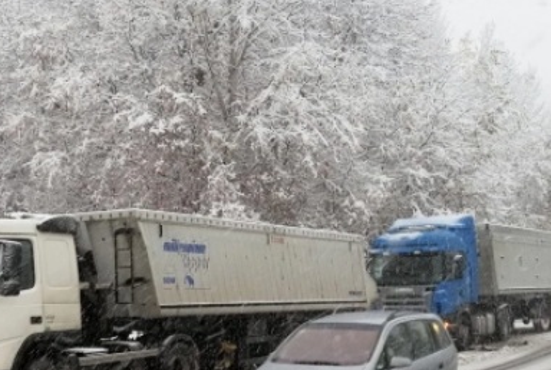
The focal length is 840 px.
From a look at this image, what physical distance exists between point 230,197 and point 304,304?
4304 millimetres

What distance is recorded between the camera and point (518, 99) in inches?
1838

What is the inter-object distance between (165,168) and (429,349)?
12206 millimetres

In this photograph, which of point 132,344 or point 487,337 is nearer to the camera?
point 132,344

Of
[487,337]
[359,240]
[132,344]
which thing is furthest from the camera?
[487,337]

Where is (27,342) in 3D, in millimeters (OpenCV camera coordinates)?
(-3278, 2073, 10808)

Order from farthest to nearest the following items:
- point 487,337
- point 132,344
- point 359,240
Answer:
point 487,337
point 359,240
point 132,344

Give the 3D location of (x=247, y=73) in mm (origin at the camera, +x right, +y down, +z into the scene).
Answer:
(-797, -3086, 23780)

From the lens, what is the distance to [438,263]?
76.8 ft

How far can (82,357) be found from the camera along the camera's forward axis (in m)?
11.7

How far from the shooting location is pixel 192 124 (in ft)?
72.1

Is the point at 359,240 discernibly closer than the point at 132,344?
No

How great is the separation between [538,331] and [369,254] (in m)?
9.97

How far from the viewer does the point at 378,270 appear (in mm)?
24235

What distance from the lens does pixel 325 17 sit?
1061 inches

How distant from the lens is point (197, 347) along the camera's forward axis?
49.5 feet

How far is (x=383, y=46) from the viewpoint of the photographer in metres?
28.3

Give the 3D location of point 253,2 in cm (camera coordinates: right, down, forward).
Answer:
(-60, -477, 2248)

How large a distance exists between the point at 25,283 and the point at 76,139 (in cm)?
1314

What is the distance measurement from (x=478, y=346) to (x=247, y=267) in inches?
458

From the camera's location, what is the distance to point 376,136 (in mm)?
27765

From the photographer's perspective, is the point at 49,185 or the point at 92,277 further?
the point at 49,185

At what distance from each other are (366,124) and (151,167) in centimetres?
789
